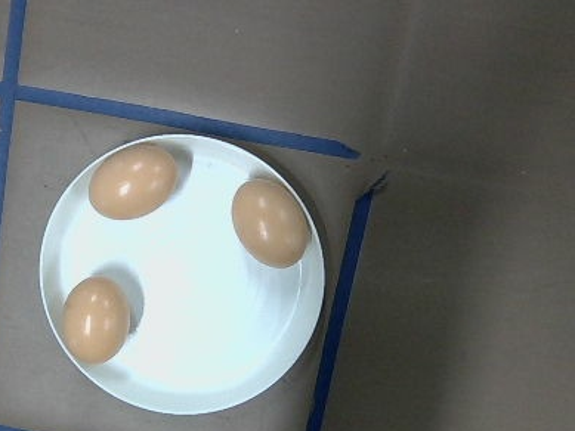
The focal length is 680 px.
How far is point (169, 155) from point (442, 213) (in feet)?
0.594

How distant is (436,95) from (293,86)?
0.300 ft

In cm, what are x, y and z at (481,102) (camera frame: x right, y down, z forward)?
(12.3, -7.2, 44.6)

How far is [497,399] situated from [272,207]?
208 millimetres

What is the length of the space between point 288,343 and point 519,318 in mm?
155

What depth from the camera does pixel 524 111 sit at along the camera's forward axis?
0.446m

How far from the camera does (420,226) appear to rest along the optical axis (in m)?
0.455

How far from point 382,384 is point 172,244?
17.3 cm

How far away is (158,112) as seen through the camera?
0.444m

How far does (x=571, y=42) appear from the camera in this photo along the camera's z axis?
0.441 metres

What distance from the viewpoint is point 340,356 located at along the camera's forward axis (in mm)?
466

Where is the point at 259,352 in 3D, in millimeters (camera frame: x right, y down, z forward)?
(-19, 93, 459)

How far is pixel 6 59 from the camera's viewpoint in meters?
0.441

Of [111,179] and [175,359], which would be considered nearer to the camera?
[111,179]

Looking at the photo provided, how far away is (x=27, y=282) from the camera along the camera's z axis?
0.459 m

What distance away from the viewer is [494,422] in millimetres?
472

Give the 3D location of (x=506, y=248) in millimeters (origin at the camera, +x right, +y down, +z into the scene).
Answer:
(143, 22, 457)

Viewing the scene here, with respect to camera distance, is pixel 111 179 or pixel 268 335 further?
pixel 268 335

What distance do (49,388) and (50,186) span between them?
0.143m

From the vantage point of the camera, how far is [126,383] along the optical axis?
18.18 inches

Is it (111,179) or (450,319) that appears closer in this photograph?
(111,179)
